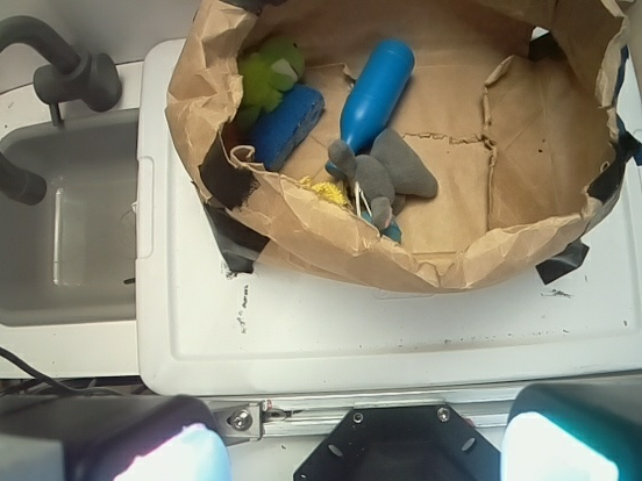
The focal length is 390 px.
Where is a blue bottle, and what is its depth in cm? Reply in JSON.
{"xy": [382, 81], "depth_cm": 26.8}
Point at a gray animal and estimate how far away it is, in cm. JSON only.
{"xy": [392, 173], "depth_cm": 25.6}
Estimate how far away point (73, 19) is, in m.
0.272
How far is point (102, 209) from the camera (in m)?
0.343
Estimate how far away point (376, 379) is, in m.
0.280
